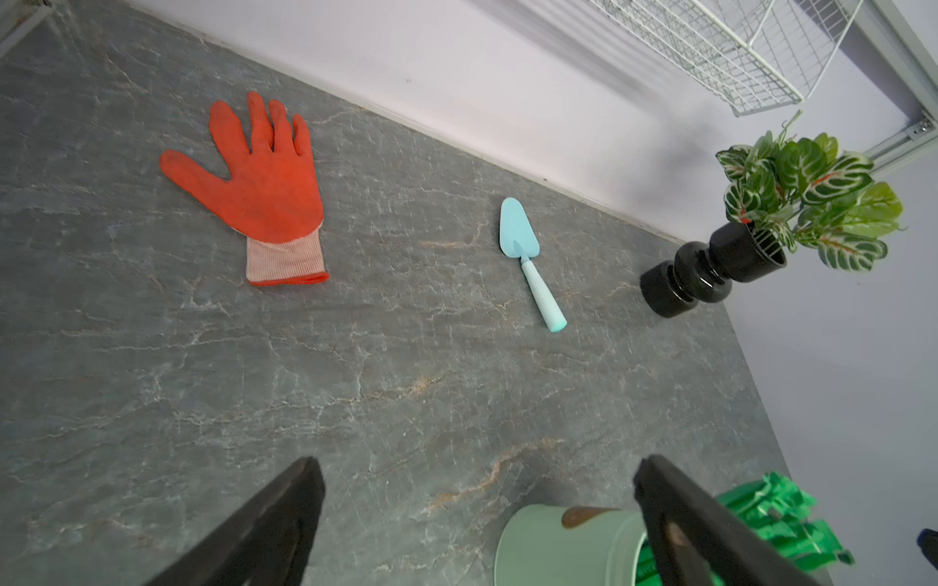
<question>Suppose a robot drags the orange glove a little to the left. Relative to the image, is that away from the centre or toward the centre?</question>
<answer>Away from the centre</answer>
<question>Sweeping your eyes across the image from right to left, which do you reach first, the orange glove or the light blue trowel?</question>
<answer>The light blue trowel</answer>
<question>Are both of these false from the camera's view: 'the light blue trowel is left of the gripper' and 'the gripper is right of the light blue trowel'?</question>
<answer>Yes</answer>
